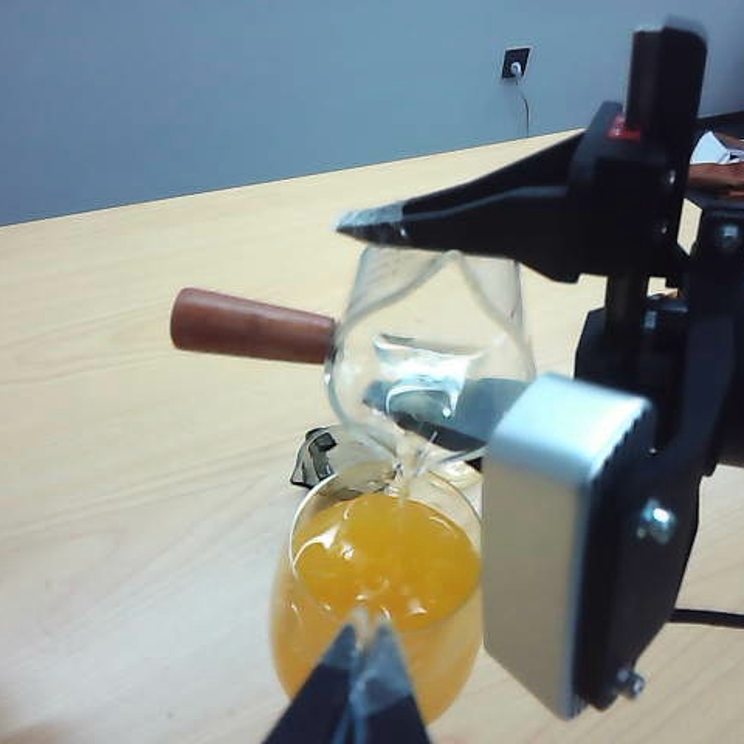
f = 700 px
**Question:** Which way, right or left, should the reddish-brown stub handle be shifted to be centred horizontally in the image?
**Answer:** right

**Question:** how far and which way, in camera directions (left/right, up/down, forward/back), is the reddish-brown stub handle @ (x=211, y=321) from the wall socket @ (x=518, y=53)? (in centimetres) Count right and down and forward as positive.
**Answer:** [-34.7, +101.9, -207.5]

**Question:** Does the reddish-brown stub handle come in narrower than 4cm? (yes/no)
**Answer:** Yes.

